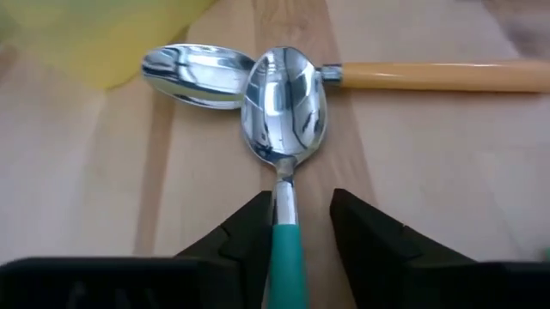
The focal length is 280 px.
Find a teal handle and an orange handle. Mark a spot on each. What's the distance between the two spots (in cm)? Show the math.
Teal handle: pixel (287, 296), depth ≈ 8.5 cm
Orange handle: pixel (514, 75), depth ≈ 11.0 cm
Offset across the image ≈ 11.9 cm
Depth offset = 11.0 − 8.5 = 2.5 cm
Distance = √(offset across the image² + depth offset²) = √(11.9² + 2.5²) = 12.2 cm
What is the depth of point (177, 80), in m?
0.117
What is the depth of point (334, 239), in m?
0.098
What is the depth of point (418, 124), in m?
0.115
